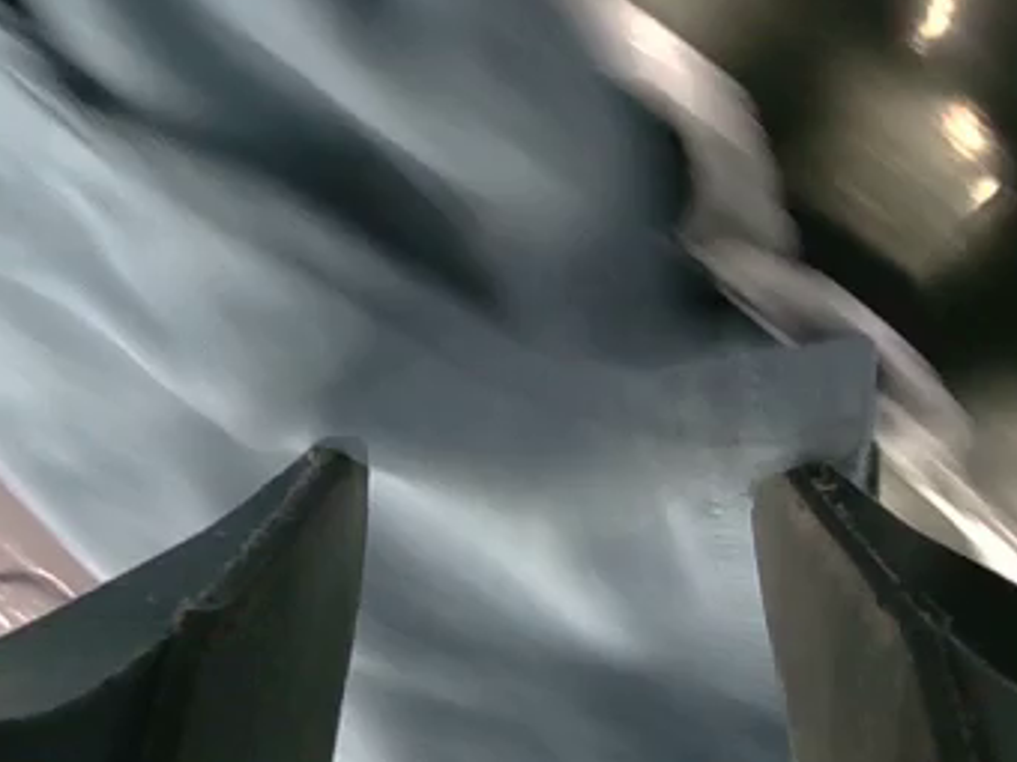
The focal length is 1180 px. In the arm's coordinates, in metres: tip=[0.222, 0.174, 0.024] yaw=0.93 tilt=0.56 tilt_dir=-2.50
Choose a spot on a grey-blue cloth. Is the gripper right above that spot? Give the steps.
Grey-blue cloth: pixel (237, 171)
Where the gripper would land: (568, 456)
Gap right in the image ≈ -0.048 m
Gap up in the image ≈ 0.028 m
Image right, in the arm's axes = (cos(yaw), sin(yaw)) = (cos(0.93), sin(0.93)) = (0.598, 0.802)
Image up, in the arm's axes = (-sin(yaw), cos(yaw)) = (-0.802, 0.598)
Move = gap right * image right + gap up * image up = -0.048 * (0.598, 0.802) + 0.028 * (-0.802, 0.598) = (-0.051, -0.022) m
New position = tip + move = (0.222, 0.174) + (-0.051, -0.022) = (0.171, 0.152) m
Length of the move = sqrt((-0.051)^2 + (-0.022)^2) = 0.056 m
Lined up (within 0.02 m)? 0.056 >= 0.02, so no
